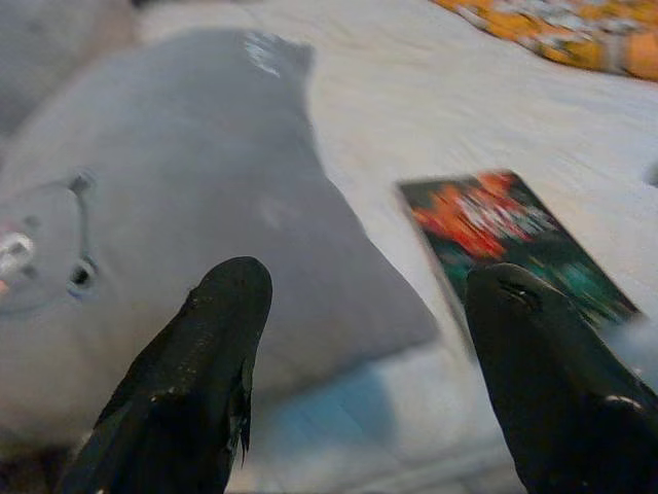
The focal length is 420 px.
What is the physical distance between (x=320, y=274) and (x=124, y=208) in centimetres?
11.7

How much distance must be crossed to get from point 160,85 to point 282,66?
0.144m

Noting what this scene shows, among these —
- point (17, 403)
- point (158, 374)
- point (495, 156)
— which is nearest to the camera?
point (158, 374)

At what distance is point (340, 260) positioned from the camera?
0.252 metres

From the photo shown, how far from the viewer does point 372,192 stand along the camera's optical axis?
1.602 feet

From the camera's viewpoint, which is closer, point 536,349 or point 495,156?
point 536,349

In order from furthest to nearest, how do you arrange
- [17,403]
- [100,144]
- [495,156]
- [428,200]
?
[495,156]
[428,200]
[100,144]
[17,403]

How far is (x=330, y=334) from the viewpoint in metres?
0.241

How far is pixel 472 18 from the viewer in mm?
1030

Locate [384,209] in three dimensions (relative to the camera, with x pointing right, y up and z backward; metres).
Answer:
(0.057, 0.047, -0.464)

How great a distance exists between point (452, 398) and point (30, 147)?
0.380 metres

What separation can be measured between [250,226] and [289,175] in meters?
0.060

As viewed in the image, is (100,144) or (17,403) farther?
(100,144)

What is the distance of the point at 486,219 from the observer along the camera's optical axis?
0.455 m

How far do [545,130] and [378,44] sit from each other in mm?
443

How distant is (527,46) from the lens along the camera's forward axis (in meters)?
0.890

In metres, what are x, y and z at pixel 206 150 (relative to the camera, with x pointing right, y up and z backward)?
(-0.081, 0.065, -0.268)

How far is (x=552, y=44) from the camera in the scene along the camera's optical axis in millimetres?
877

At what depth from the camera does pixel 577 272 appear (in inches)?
16.34

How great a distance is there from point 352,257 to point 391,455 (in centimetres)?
18.3

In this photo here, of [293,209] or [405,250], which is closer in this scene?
[293,209]

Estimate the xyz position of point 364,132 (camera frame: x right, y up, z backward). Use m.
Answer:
(0.047, 0.175, -0.613)

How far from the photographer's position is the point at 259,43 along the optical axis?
0.448 meters
